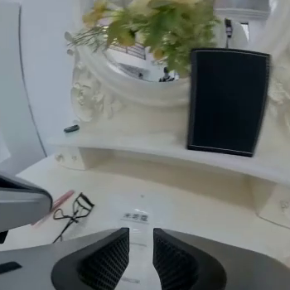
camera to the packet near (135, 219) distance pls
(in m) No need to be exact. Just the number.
0.16
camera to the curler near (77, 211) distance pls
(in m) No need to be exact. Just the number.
0.19
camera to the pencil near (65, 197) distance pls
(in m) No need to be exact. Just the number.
0.22
